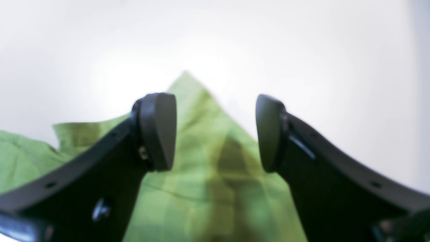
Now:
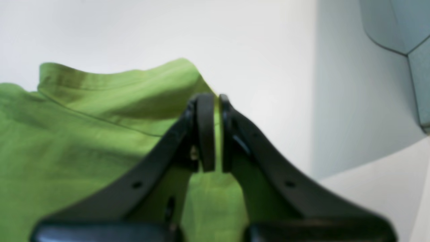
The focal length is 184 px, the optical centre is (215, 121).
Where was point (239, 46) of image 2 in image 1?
[296, 78]
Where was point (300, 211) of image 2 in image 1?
on the gripper
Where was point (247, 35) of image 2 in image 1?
[308, 60]
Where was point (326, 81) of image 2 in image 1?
[426, 126]
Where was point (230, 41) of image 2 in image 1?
[285, 70]
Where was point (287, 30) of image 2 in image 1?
[367, 47]
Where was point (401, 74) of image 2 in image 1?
out of view
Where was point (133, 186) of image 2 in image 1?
on the gripper
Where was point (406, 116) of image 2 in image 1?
out of view
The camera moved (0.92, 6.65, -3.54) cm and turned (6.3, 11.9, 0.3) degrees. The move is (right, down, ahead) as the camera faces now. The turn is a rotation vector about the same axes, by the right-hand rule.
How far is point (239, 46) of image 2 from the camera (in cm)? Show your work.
Match in image 1: (296, 78)
Lens distortion: small
Without the rotation = (296, 78) rotated by (-6.3, -11.9, -0.3) degrees = (252, 101)
Disparity in y = 101 - 46 = 55 px
Pixels from centre = 101 - 121 = -20 px
Depth = (focal length * move down - pixels from centre * move ahead) / disparity = (184 * 6.65 - (-20) * (-3.54)) / 55 = (1223.6 - 70.8) / 55 = 1152.8 / 55 = 21.0 cm
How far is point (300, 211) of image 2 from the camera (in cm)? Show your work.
Match in image 1: it moves with the camera, so can't triangulate
Estimated depth ≈ 4.7 cm
